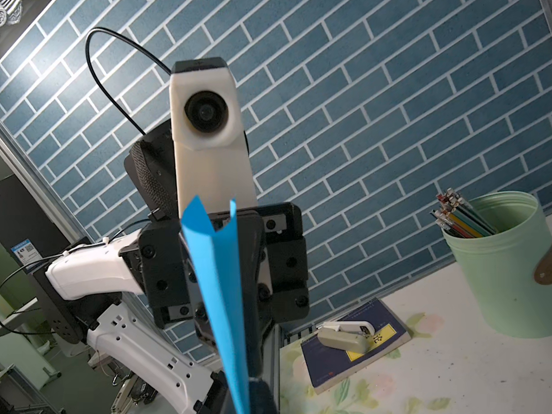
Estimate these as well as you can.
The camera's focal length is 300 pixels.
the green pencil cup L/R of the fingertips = right
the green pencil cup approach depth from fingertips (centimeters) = 25.0
